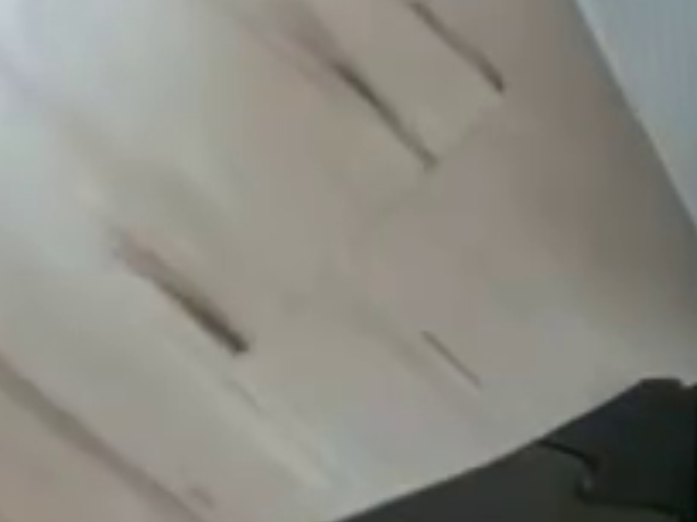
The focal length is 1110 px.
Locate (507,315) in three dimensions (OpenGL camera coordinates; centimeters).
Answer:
(1.6, -0.6, -11.2)

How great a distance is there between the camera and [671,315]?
0.112 metres

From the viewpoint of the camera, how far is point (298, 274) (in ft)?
0.366

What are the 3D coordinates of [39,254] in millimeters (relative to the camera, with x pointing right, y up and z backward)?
(-28, 1, -111)

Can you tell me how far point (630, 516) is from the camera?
0.201ft

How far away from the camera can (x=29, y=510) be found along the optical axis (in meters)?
0.115

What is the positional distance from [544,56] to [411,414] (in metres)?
0.038

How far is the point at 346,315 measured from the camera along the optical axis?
0.112m

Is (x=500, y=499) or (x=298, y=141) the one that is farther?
(x=298, y=141)

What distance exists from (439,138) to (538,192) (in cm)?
1.1

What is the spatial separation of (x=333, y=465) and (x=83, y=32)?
0.048 m

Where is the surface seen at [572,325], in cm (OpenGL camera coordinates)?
(2.3, -0.7, -11.3)

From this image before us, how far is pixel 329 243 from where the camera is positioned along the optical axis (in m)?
0.111

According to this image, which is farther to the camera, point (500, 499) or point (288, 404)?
point (288, 404)

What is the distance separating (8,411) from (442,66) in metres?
0.052

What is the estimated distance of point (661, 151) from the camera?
110 mm

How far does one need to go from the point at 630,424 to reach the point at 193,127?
0.165ft

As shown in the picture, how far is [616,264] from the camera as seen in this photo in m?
0.112

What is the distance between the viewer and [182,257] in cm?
11.1

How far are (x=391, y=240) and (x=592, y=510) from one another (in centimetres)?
5.2

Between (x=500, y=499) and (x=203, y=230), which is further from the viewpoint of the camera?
(x=203, y=230)
